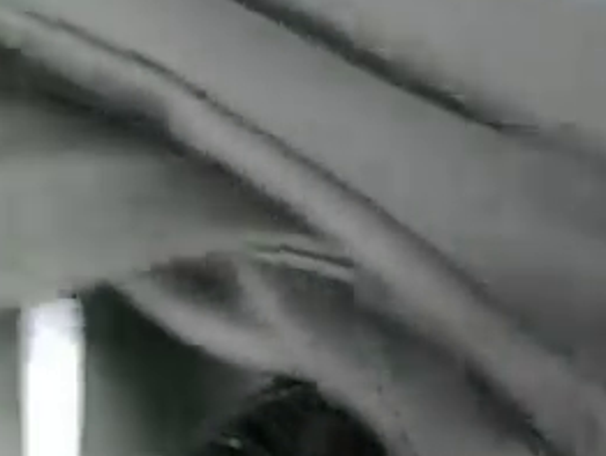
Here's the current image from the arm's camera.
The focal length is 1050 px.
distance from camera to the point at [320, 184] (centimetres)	12.0
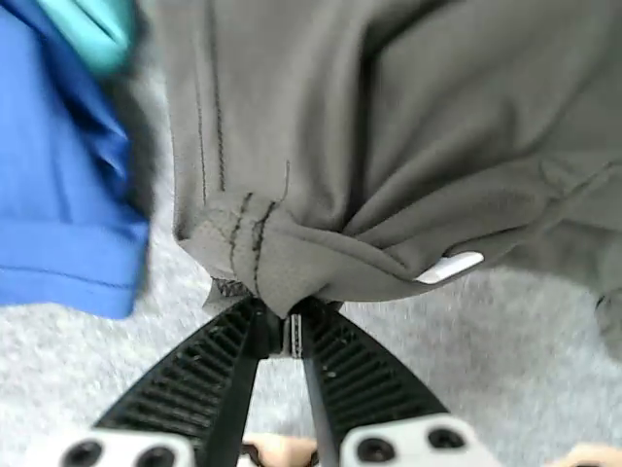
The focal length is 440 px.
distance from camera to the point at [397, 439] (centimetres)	7.3
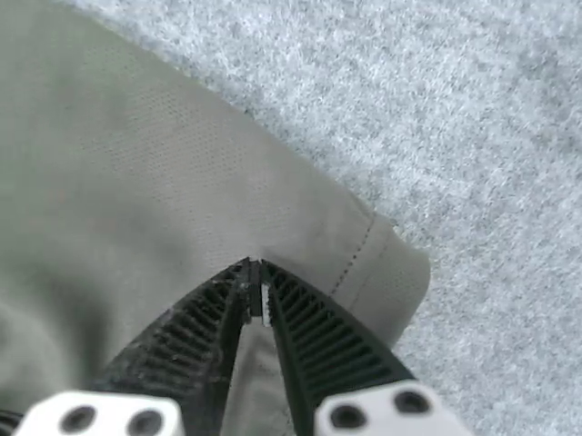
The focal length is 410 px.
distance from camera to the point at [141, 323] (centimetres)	15.0
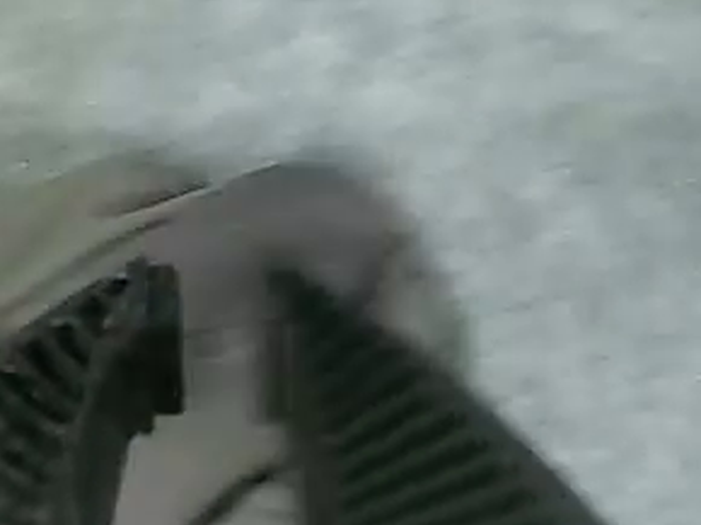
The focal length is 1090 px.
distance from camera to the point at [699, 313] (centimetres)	24.8
